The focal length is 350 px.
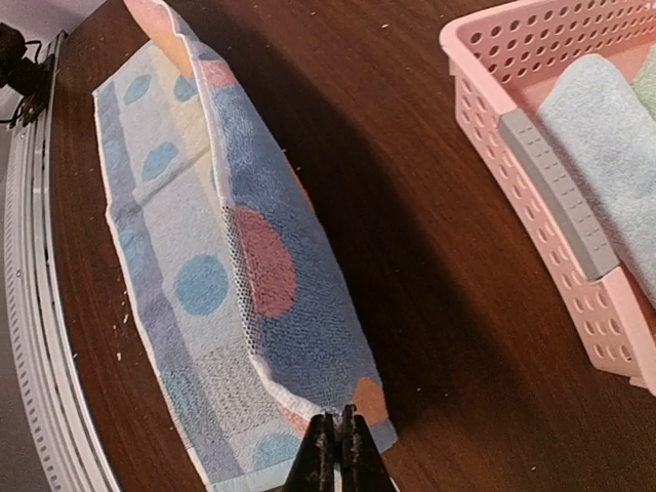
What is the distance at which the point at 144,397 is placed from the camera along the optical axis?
22.7 cm

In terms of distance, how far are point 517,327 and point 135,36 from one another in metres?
0.561

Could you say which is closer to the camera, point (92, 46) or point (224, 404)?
point (224, 404)

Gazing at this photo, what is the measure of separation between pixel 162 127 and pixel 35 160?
0.284m

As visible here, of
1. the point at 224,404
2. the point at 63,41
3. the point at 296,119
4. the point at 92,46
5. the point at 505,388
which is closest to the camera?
the point at 505,388

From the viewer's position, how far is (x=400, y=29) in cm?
26.2

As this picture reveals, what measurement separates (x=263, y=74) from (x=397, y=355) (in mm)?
255

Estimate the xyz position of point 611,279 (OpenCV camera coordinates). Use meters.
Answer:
(0.106, 0.013, 0.103)

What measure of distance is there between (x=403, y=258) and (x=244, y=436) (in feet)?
0.510

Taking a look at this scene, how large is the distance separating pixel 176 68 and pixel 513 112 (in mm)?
342

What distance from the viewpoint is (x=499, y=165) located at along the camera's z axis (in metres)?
0.186

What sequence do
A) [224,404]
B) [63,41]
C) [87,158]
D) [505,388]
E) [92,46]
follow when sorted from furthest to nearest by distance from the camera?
[63,41] > [92,46] > [87,158] > [224,404] > [505,388]

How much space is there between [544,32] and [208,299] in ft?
0.965

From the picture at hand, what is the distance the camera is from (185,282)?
0.242 m

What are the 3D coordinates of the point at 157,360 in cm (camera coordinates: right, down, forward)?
(-13.4, 8.8, 23.1)

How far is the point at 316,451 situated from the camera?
70mm

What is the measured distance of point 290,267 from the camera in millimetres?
131

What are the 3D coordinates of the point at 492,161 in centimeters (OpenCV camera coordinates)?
(9.8, -5.1, 19.4)

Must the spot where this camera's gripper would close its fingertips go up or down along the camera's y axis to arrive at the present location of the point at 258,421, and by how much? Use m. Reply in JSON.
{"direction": "down", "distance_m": 0.060}

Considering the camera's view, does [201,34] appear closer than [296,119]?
No

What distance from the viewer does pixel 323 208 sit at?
0.760ft

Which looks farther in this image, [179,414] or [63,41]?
[63,41]

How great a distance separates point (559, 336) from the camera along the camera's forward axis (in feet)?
0.566

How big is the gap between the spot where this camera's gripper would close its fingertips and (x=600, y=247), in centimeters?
11.5

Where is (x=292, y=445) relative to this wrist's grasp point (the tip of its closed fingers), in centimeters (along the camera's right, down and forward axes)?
(-2.7, 7.1, 9.9)

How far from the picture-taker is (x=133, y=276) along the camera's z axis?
257mm

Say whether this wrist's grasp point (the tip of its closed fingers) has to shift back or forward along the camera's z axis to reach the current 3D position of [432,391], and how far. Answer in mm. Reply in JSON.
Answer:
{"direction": "forward", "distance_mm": 92}
